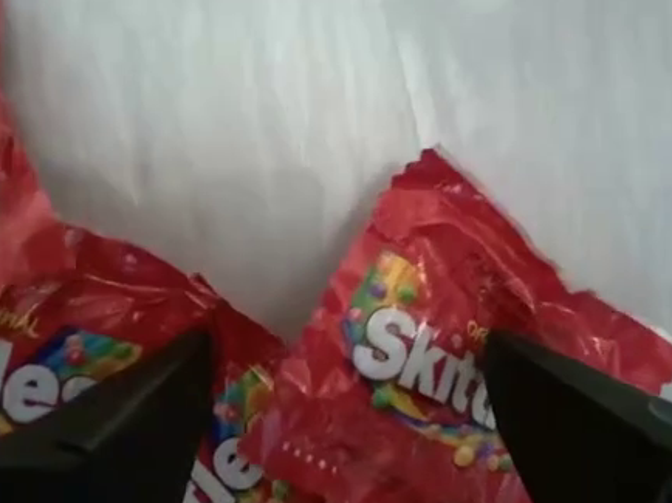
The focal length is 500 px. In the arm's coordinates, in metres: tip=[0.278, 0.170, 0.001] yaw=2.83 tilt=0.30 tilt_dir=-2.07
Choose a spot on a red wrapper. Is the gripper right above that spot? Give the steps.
Red wrapper: at (381, 412)
Spot straight below the gripper: (357, 351)
Error right in the image: about 0.003 m
Error up in the image: about -0.010 m
Image right, in the arm's axes = (cos(yaw), sin(yaw)) = (cos(2.83), sin(2.83)) = (-0.952, 0.307)
Image up, in the arm's axes = (-sin(yaw), cos(yaw)) = (-0.307, -0.952)
Move = error right * image right + error up * image up = 0.003 * (-0.952, 0.307) + (-0.010) * (-0.307, -0.952) = (0.000, 0.010) m
New position = tip + move = (0.278, 0.170) + (0.000, 0.010) = (0.278, 0.180) m
Distance to move = sqrt(0.000^2 + 0.010^2) = 0.010 m
Lined up (within 0.02 m)? 0.010 < 0.02, so yes
